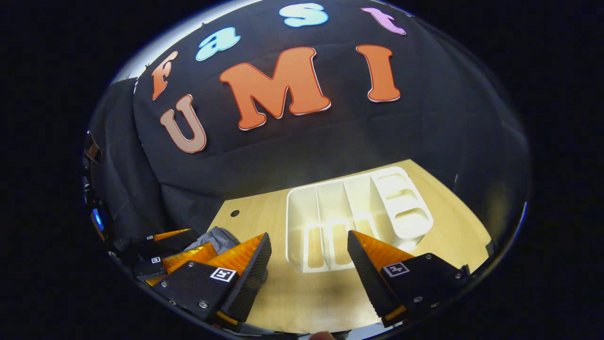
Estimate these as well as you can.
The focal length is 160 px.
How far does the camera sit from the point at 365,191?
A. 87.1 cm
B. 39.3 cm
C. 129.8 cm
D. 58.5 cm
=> B
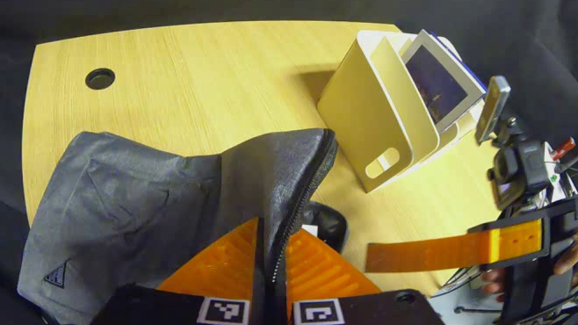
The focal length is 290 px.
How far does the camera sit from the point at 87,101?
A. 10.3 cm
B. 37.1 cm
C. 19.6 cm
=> B
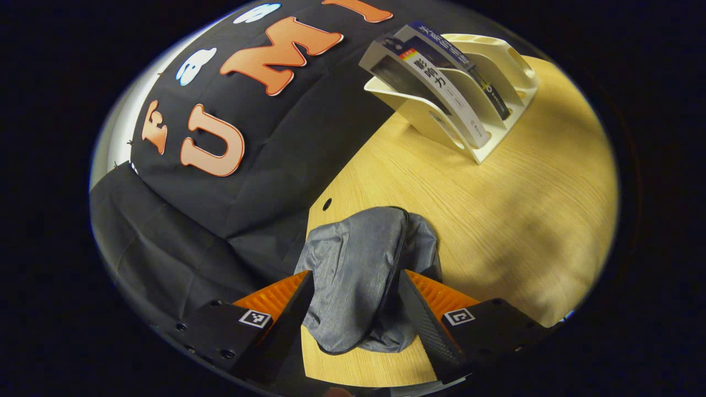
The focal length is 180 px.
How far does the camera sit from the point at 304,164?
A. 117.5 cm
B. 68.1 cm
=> B
